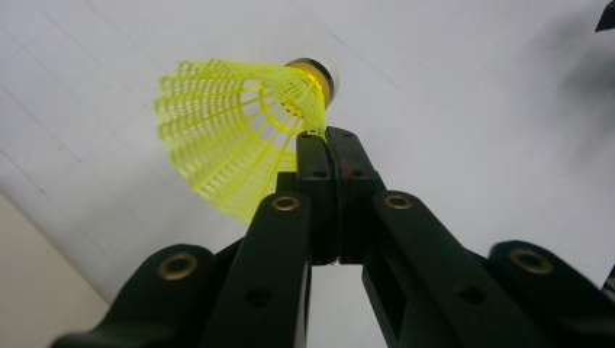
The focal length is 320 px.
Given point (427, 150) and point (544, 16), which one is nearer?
point (427, 150)

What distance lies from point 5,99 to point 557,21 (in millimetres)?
474

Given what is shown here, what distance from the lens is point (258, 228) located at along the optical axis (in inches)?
2.76

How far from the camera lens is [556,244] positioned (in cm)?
23.9

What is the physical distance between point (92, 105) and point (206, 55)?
0.307ft

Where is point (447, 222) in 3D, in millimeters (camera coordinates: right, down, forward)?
(105, 36, 236)

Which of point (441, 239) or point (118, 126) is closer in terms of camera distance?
point (441, 239)

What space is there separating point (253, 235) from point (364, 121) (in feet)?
0.66

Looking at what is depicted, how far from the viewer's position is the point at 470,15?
290 millimetres

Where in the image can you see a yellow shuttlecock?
[240,131]

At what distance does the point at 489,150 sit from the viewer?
255 mm

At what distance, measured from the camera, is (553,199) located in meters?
0.25

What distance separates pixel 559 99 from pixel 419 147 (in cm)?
14.1

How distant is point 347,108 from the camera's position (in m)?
0.25

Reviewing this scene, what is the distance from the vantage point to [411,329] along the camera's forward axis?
6.0cm

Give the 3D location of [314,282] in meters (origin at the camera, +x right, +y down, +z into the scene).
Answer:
(0.004, 0.074, 0.216)

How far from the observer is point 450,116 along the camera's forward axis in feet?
0.85

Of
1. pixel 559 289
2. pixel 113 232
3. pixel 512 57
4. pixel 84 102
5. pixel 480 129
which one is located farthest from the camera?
pixel 512 57
